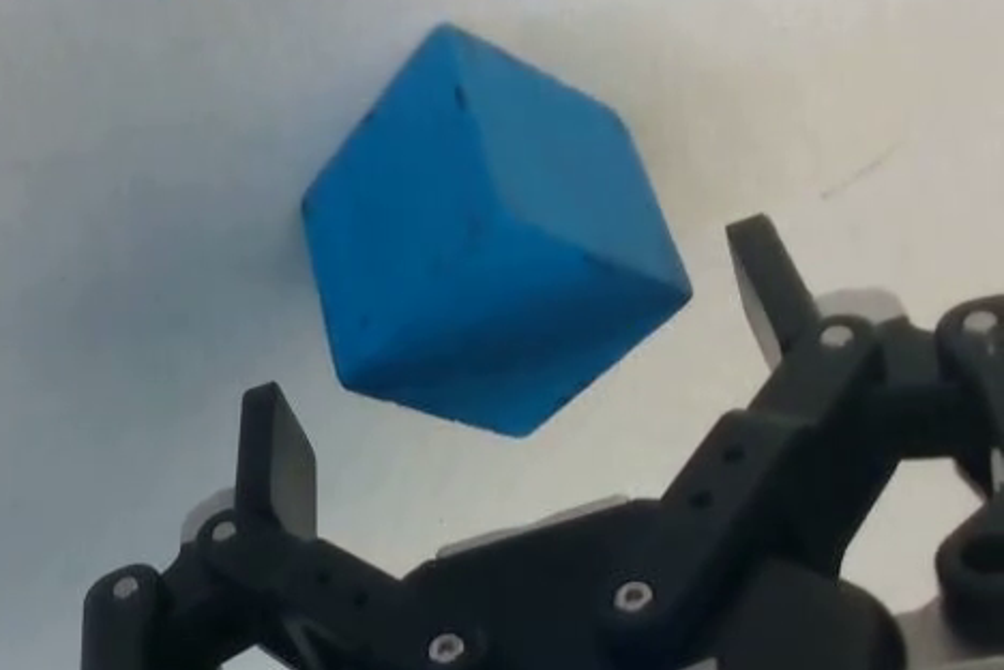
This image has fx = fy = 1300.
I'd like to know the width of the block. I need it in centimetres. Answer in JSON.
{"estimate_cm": 6.7}

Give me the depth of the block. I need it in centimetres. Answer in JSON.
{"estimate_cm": 21.5}

